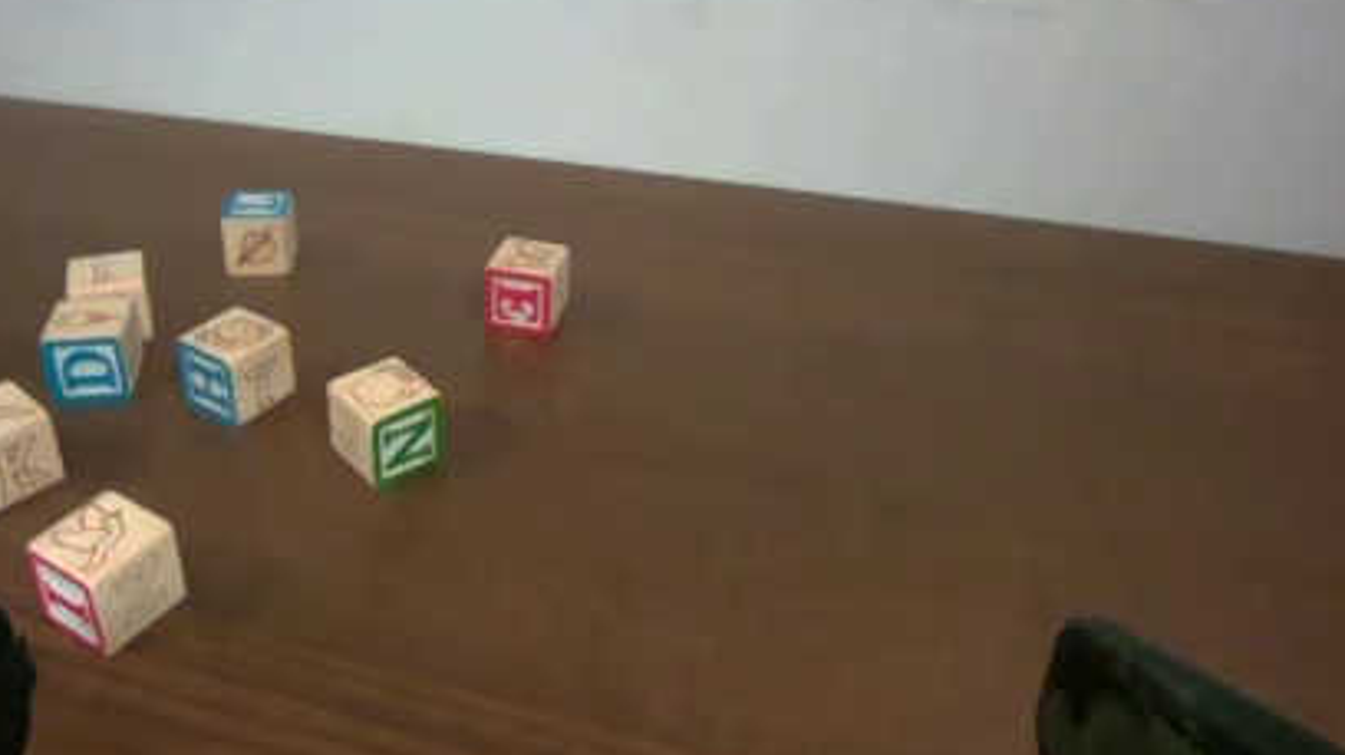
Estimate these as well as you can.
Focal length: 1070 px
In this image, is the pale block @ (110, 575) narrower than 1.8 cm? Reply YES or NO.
NO.

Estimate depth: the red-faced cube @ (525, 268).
Roughly 46.3 cm from the viewpoint.

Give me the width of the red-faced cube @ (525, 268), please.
Best guess: 3.6 cm.

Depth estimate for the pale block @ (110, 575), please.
30.1 cm or so.

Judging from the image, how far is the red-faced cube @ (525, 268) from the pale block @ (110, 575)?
Estimated: 21.8 cm.

